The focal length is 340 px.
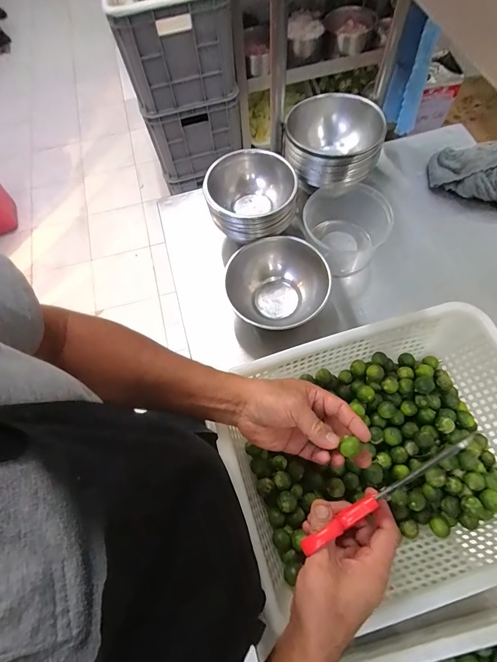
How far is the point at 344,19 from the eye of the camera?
1330 mm

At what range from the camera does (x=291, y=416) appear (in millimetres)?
367

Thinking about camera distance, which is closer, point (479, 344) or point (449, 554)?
point (449, 554)

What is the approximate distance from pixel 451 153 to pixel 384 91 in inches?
8.26

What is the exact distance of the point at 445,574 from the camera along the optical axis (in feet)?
1.223

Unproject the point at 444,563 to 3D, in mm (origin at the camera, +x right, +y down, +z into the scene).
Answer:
(224, 266, 391)

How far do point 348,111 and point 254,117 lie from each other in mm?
1175

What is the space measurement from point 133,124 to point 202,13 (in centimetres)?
144.0

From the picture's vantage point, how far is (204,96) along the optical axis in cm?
122.7

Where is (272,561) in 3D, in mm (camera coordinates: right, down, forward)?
(28, 266, 394)

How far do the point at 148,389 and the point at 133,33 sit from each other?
1146 millimetres

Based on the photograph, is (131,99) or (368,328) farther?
(131,99)

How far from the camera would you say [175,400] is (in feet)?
1.253

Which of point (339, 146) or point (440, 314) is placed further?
point (339, 146)

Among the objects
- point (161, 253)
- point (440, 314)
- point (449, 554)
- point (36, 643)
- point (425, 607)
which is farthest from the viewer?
point (161, 253)

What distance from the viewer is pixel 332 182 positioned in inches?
24.22

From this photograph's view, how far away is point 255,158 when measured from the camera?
589mm

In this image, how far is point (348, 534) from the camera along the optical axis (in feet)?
1.185

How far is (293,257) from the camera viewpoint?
58.2 cm

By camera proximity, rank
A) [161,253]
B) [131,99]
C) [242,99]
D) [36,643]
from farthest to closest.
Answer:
1. [131,99]
2. [161,253]
3. [242,99]
4. [36,643]

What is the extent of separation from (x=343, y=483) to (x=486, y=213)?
63.1 centimetres

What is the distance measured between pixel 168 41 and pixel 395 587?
4.982 ft

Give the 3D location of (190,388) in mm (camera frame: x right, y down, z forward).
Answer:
(-66, 65, 385)
